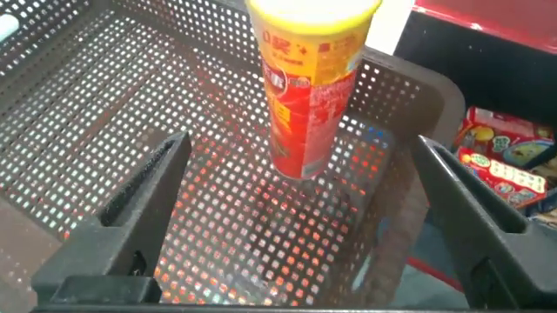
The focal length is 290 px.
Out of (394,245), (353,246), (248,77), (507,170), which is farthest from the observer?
(507,170)

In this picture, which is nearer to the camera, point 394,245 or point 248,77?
point 394,245

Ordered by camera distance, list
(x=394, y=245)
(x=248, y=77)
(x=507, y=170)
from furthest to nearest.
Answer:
(x=507, y=170), (x=248, y=77), (x=394, y=245)

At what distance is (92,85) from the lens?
1.198ft

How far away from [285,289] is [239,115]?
19.9cm

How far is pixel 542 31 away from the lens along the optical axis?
0.259 metres

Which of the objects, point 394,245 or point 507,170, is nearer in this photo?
point 394,245

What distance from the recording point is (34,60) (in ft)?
1.247

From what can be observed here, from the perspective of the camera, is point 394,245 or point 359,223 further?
point 359,223

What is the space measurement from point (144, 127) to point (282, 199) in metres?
0.190

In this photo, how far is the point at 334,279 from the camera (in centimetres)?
26.9

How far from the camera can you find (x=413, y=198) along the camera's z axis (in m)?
0.226

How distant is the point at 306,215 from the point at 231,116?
14.7cm

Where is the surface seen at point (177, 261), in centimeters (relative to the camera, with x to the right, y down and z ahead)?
(-10.0, 10.0, 27.9)

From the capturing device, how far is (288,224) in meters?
0.290

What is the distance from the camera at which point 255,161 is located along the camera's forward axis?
318 mm

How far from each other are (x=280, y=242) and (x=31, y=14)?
1.425 ft

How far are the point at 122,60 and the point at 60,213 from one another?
0.210 m

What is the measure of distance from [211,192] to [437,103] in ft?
0.793

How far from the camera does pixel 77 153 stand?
0.329 meters

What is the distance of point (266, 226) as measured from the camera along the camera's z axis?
29.0 centimetres

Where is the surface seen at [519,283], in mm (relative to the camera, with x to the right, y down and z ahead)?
(59, 30, 69)

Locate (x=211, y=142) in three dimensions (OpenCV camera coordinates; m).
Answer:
(-0.077, -0.021, 0.329)
